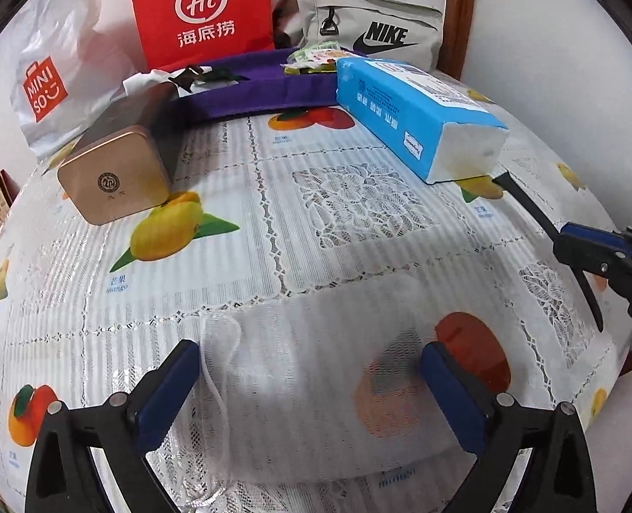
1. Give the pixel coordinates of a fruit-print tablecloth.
(x=272, y=193)
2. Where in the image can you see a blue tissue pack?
(x=418, y=112)
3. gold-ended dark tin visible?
yes
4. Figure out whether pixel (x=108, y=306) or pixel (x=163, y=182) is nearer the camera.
pixel (x=108, y=306)
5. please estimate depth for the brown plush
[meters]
not visible
